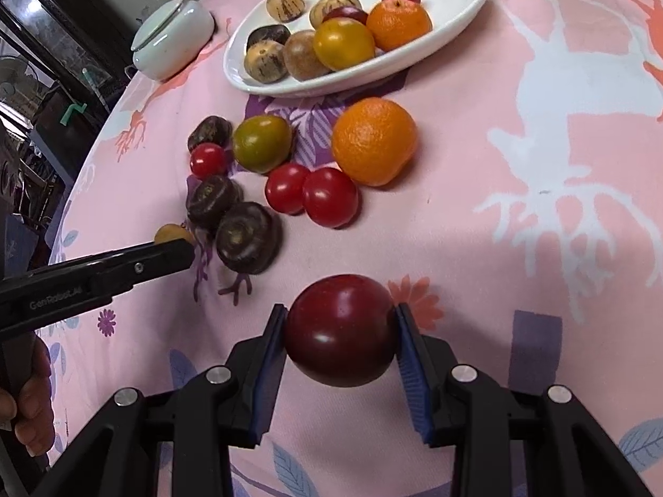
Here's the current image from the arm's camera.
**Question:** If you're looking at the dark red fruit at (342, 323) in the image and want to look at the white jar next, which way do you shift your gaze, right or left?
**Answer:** left

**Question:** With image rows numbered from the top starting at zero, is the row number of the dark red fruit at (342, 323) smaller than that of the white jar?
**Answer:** no

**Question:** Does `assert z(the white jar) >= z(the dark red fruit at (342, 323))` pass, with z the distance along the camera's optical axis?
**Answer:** yes

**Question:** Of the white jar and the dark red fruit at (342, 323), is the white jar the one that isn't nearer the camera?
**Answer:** yes

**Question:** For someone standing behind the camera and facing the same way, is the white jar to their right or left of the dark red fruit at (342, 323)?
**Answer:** left

